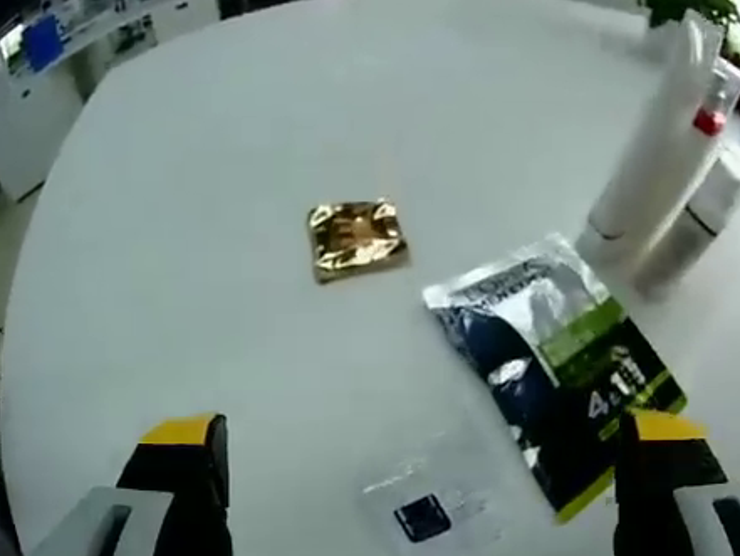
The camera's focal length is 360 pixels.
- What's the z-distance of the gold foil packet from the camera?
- 239 mm from the camera.
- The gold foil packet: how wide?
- 62 mm or so.
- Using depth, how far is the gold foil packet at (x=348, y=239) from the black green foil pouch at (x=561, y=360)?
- About 158 mm apart.
